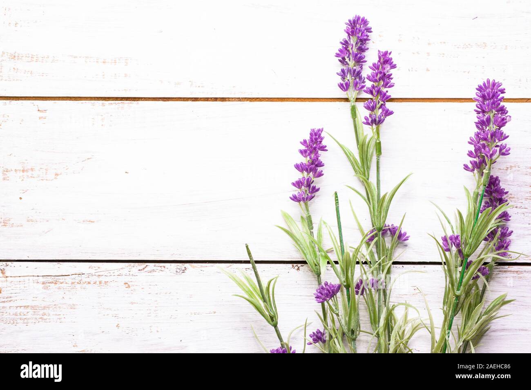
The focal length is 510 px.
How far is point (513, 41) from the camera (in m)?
0.338
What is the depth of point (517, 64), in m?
0.337
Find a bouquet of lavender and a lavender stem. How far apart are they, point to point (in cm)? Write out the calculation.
Bouquet of lavender: at (385, 233), depth ≈ 32.5 cm
Lavender stem: at (263, 294), depth ≈ 30.6 cm
Gap in the image plane ≈ 8.5 cm
Depth gap = 32.5 − 30.6 = 1.9 cm
Total distance = √(gap in the image plane² + depth gap²) = √(8.5² + 1.9²) = 8.7 cm
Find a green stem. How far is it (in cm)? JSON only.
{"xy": [380, 240], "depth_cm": 31.9}
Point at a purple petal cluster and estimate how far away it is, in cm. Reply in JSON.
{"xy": [488, 126], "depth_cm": 29.8}
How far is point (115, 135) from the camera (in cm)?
34.0
